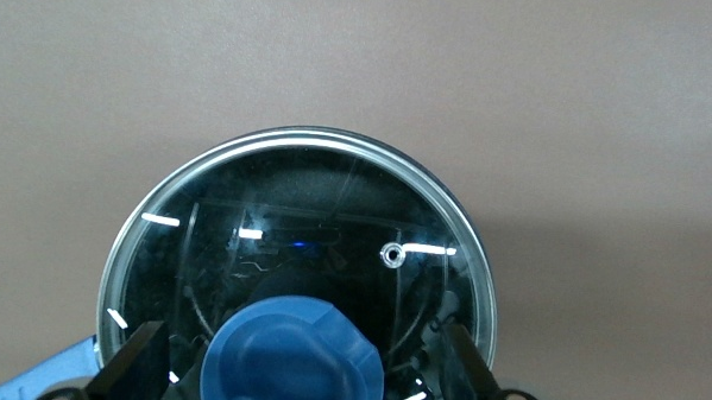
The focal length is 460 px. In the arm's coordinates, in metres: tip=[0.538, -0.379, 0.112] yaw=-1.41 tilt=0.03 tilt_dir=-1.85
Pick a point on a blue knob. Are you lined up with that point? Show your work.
Blue knob: at (290, 370)
Spot straight below the gripper: (306, 333)
Error right in the picture ~ -0.006 m
Error up in the picture ~ -0.009 m
Picture right, in the arm's axes = (cos(yaw), sin(yaw)) = (cos(-1.41), sin(-1.41)) = (0.160, -0.987)
Picture up, in the arm's axes = (-sin(yaw), cos(yaw)) = (0.987, 0.160)
Move = error right * picture right + error up * picture up = -0.006 * (0.160, -0.987) + (-0.009) * (0.987, 0.160) = (-0.010, 0.004) m
Target = tip + move = (0.538, -0.379) + (-0.010, 0.004) = (0.528, -0.375) m
Length of the move = sqrt((-0.010)**2 + 0.004**2) = 0.011 m
Lined up (within 0.02 m)? 0.011 < 0.02, so yes
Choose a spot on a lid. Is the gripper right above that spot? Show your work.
Lid: at (314, 213)
Spot straight below the gripper: (306, 333)
Error right in the picture ~ 0.002 m
Error up in the picture ~ 0.033 m
Picture right, in the arm's axes = (cos(yaw), sin(yaw)) = (cos(-1.41), sin(-1.41)) = (0.160, -0.987)
Picture up, in the arm's axes = (-sin(yaw), cos(yaw)) = (0.987, 0.160)
Move = error right * picture right + error up * picture up = 0.002 * (0.160, -0.987) + 0.033 * (0.987, 0.160) = (0.033, 0.003) m
Target = tip + move = (0.538, -0.379) + (0.033, 0.003) = (0.571, -0.376) m
Length of the move = sqrt(0.033**2 + 0.003**2) = 0.033 m
Lined up (within 0.02 m)? 0.033 >= 0.02, so no
